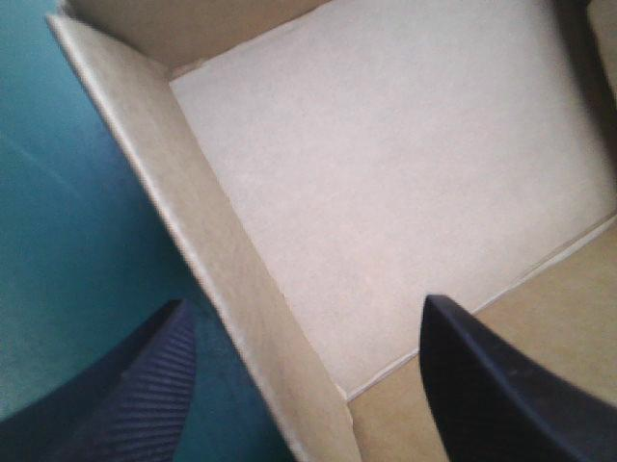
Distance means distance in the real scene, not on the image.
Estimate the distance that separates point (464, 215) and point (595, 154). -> About 92 mm
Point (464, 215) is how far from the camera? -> About 258 mm
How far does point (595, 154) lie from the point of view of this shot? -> About 279 mm
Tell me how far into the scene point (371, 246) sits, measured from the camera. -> About 245 mm
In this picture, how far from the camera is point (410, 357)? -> About 252 mm
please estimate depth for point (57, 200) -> About 209 mm
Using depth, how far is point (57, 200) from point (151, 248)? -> About 45 mm
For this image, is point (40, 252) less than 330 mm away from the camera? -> Yes
